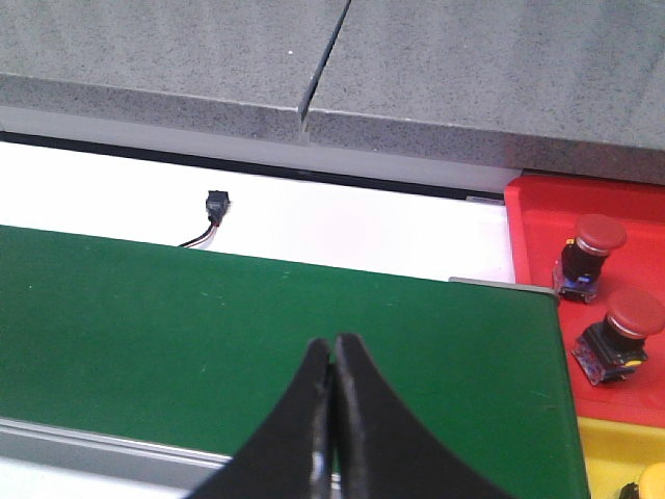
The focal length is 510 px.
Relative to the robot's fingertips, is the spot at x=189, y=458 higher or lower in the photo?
lower
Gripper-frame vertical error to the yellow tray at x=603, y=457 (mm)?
196 mm down
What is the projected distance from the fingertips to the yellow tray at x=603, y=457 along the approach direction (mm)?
184 mm
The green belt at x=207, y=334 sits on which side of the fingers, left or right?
left
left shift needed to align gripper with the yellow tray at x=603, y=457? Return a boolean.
false
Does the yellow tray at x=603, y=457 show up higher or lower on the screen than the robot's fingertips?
lower
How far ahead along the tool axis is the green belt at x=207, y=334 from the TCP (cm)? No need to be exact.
20 cm
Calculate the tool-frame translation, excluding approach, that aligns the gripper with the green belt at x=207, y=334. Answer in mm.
87 mm left, 111 mm down
